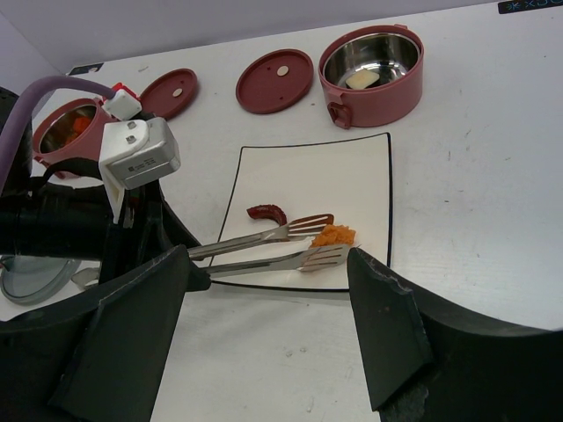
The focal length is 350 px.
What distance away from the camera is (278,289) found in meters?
0.402

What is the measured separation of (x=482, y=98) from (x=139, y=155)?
457mm

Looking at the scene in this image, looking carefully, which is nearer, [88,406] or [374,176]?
[88,406]

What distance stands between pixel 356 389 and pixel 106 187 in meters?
0.283

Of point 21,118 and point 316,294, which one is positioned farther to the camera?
point 316,294

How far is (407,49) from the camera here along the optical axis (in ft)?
1.616

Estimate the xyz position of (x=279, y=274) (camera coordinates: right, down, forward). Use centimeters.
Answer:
(-0.3, 6.8, 40.3)

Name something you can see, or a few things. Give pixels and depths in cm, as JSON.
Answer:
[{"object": "dark-red curved sausage", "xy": [266, 212], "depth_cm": 44.5}, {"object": "grey round cover", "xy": [31, 277], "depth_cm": 52.4}, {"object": "orange nugget", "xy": [334, 236], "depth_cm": 37.5}, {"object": "white plate", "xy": [308, 176], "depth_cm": 47.1}]

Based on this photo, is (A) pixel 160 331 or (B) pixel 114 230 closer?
(A) pixel 160 331

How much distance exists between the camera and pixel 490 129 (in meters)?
0.436

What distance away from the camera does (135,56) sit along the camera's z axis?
0.845 m

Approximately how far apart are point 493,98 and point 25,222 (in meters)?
0.544

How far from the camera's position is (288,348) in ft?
1.207

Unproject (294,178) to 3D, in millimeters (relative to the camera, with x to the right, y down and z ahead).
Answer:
(17, -53, 476)

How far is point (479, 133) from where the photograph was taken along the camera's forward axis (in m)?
0.438

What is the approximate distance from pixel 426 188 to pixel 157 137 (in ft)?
1.060

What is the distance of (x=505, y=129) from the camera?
0.430 m

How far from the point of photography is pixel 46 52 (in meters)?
0.888
